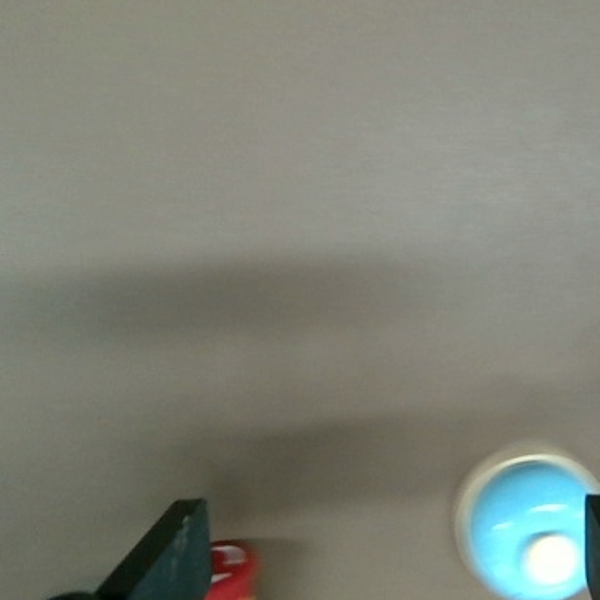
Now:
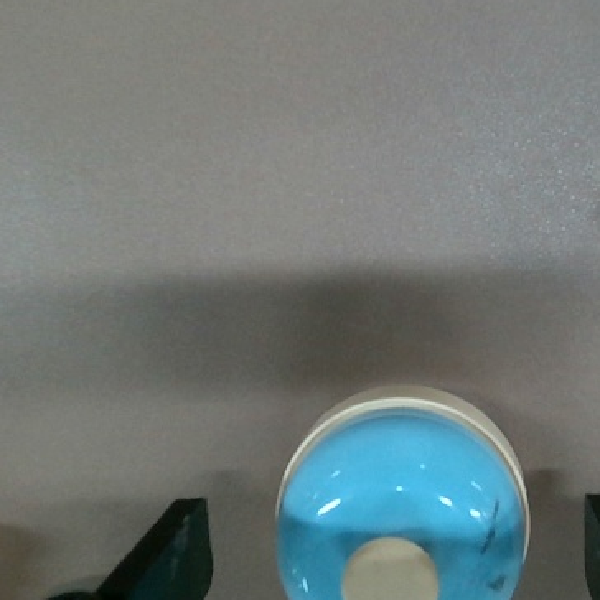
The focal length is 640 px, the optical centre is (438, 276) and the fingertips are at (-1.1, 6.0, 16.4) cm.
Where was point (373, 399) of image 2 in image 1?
[509, 455]
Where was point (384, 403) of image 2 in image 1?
[520, 458]
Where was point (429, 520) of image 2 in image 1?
[562, 522]
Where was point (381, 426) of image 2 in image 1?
[523, 472]
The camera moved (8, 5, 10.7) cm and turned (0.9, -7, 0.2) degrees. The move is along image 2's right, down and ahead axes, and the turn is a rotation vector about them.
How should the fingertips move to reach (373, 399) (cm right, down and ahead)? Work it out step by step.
Match in image 1: (509, 455)
Lens distortion: small
Corrected for the turn = (509, 455) rotated by (-0.9, 7, -0.2) degrees = (591, 469)
Parallax in x = 591 − 373 = 218 px
Pixels from centre = 591 − 438 = 153 px
Depth = (focal length × move right − pixels from centre × move ahead) ÷ parallax = (640 × 8 − 153 × 10.7) ÷ 218 = (5120 − 1637.1) ÷ 218 = 3482.9 ÷ 218 = 16.0 cm
Right of the camera = (x − centre x) × depth ÷ focal length = (373 − 438) × 16.0 ÷ 640 = -1.6 cm
Down from the camera = (y − centre y) × depth ÷ focal length = (399 − 276) × 16.0 ÷ 640 = 3.1 cm
Offset = (right, down, depth) − fingertips = (-1.6, 3.1, 16.0) − (-1.1, 6.0, 16.4) = (-0.5, -2.9, -0.4) cm
Is that point where the fingertips would close? no
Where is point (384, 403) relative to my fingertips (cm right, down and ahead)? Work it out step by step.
Match in image 1: (520, 458)
Lens distortion: small
Corrected for the turn = (520, 458) rotated by (-0.9, 7, -0.2) degrees = (602, 473)
Parallax in x = 602 − 384 = 218 px
Pixels from centre = 602 − 438 = 164 px
Depth = (focal length × move right − pixels from centre × move ahead) ÷ parallax = (640 × 8 − 164 × 10.7) ÷ 218 = (5120 − 1754.8) ÷ 218 = 3365.2 ÷ 218 = 15.4 cm
Right of the camera = (x − centre x) × depth ÷ focal length = (384 − 438) × 15.4 ÷ 640 = -1.3 cm
Down from the camera = (y − centre y) × depth ÷ focal length = (403 − 276) × 15.4 ÷ 640 = 3.1 cm
Offset = (right, down, depth) − fingertips = (-1.3, 3.1, 15.4) − (-1.1, 6.0, 16.4) = (-0.2, -2.9, -1.0) cm
Is that point where the fingertips would close? no
